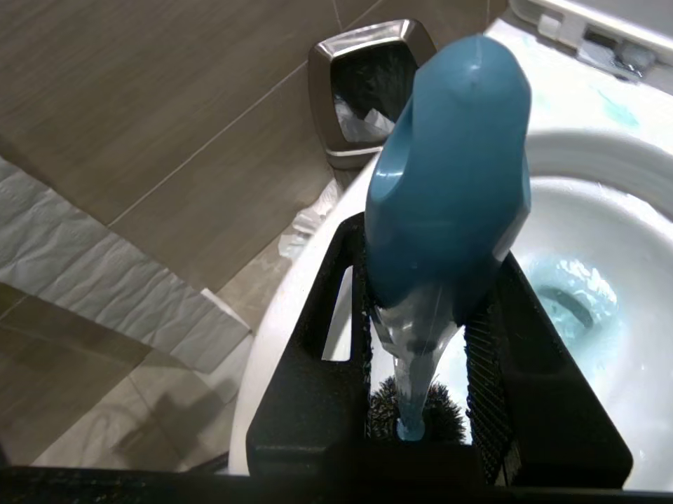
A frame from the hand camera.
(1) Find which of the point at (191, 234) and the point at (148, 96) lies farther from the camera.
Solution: The point at (191, 234) lies farther out.
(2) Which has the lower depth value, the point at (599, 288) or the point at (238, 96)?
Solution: Going with the point at (599, 288).
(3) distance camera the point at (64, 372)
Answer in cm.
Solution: 79.4 centimeters from the camera.
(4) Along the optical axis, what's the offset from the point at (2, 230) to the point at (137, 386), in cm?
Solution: Something like 44.5 centimeters.
